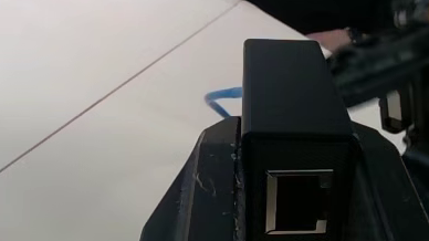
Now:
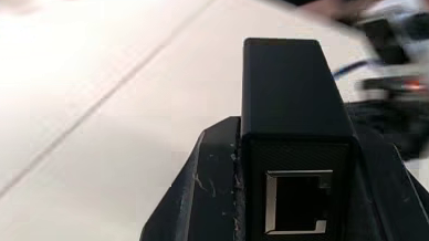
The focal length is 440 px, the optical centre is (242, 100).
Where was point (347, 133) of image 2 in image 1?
on the gripper
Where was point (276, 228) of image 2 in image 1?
moved
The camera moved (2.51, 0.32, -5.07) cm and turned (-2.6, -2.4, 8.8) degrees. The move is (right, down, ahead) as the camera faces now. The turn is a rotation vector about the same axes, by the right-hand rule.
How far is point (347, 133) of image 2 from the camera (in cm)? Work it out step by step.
Match in image 1: it moves with the camera, so can't triangulate
Depth by eye ≈ 7.4 cm
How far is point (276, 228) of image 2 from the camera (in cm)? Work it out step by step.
Match in image 1: it moved, so can't triangulate
Depth by eye ≈ 8.0 cm
